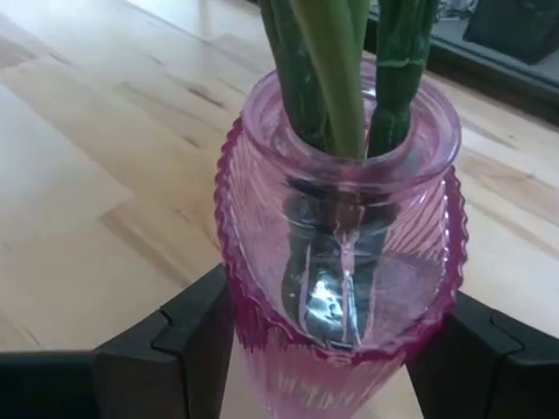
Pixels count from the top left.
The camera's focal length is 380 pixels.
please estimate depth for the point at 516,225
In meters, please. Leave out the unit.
0.189
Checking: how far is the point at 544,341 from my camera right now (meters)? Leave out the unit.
0.063
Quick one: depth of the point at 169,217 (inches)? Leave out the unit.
6.8
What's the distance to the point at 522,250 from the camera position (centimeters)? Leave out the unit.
17.8
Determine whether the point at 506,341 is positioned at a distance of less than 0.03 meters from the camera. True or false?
false
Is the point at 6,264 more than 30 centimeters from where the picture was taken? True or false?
false
